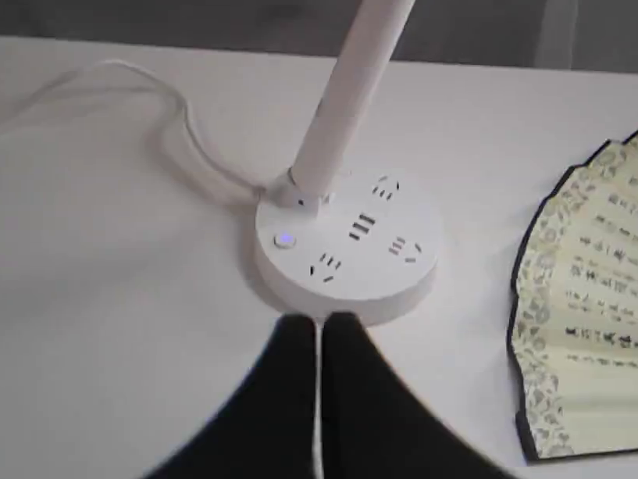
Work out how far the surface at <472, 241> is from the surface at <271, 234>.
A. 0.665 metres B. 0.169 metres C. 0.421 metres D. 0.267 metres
B
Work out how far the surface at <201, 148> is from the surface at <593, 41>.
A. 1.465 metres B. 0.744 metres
B
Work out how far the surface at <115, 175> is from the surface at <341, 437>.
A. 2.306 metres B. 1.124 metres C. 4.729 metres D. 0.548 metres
D
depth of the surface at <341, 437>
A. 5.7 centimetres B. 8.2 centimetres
B
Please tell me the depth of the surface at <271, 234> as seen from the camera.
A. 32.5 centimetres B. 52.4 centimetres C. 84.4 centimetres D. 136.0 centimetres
B
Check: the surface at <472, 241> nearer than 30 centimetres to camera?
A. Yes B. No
B
